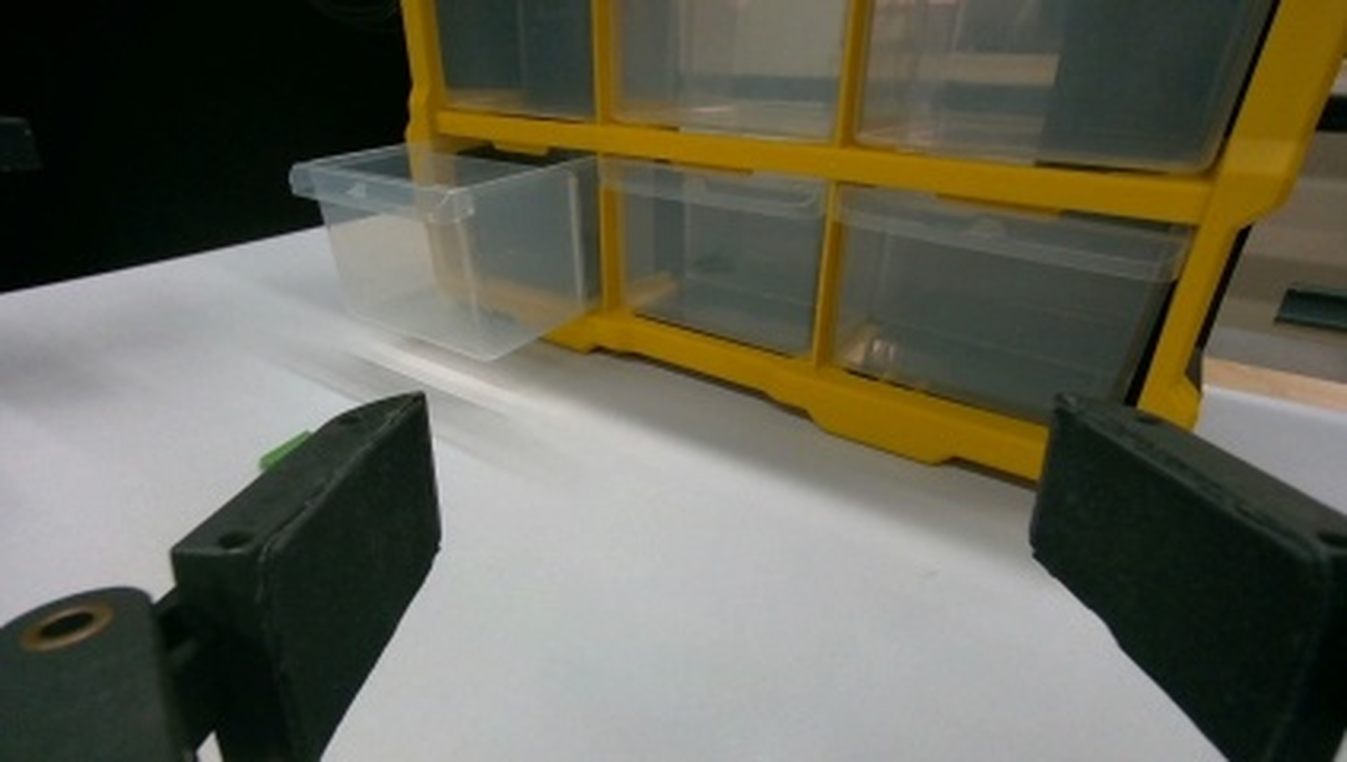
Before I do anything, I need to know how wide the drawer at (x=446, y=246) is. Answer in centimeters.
13.4

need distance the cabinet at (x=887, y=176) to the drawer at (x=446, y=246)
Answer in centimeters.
18.2

